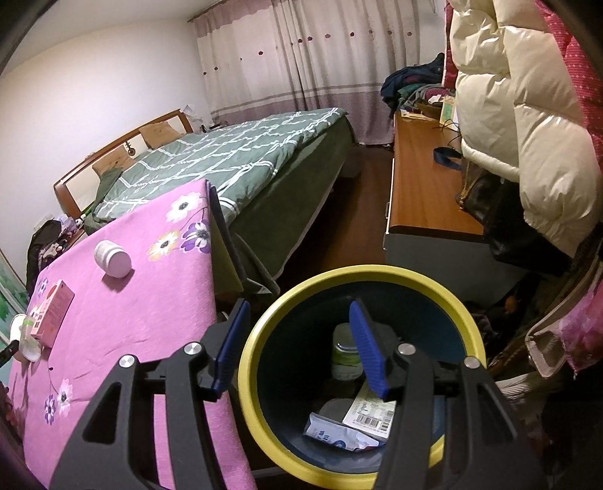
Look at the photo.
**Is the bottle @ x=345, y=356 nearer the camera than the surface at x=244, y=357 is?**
No

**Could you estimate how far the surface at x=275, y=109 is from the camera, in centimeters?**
269.1 cm.

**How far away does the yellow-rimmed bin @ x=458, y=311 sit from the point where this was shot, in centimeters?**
Roughly 18.5 cm.

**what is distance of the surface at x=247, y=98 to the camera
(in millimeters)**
2691 mm, roughly.

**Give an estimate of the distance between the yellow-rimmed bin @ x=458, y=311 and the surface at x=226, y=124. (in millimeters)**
Roughly 3635 mm.

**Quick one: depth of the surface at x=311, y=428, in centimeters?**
Around 21.9 cm.

